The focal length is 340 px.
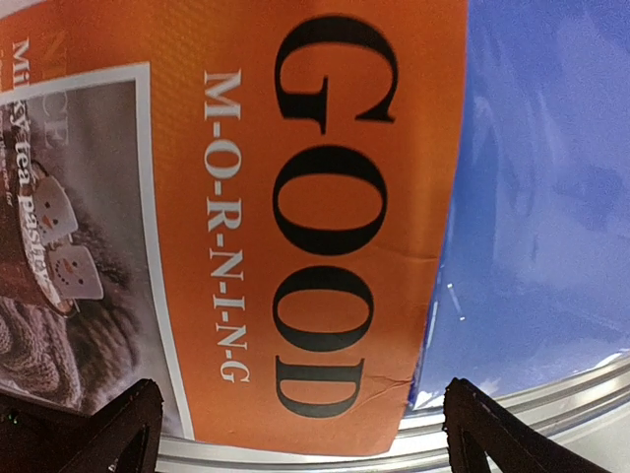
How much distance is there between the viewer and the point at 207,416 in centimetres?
11.9

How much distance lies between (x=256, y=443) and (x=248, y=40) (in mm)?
148

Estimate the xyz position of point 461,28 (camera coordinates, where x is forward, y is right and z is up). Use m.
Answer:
(0.074, 0.042, 0.055)

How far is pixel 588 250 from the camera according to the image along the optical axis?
12.6 cm

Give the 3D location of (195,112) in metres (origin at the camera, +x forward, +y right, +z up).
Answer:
(0.084, -0.030, 0.032)

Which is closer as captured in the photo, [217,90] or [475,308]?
[217,90]

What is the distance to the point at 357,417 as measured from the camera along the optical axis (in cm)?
11.6

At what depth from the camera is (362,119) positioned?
0.276ft

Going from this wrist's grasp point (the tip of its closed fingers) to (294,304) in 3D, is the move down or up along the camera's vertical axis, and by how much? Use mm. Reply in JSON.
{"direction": "up", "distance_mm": 29}

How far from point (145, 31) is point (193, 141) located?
0.121 feet

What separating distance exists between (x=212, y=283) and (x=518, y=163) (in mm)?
122

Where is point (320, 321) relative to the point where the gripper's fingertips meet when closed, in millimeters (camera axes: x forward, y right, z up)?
(11, 4, 23)

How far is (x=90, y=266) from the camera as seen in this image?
10.0 cm

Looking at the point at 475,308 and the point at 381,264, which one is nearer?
the point at 381,264

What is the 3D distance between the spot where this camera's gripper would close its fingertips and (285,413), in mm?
31

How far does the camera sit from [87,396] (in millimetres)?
122

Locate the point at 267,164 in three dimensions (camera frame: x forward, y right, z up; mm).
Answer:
(89, -11, 18)

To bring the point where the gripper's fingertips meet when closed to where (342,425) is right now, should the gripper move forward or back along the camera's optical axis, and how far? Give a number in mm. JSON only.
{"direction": "forward", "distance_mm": 24}

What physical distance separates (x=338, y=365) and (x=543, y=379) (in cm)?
14.4

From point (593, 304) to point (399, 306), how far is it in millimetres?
135

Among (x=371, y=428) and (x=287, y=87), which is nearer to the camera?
(x=287, y=87)

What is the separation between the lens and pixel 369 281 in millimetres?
99

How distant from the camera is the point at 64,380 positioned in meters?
0.120

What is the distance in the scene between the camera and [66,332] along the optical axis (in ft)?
0.363

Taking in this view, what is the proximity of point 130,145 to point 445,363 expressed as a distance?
0.525 ft
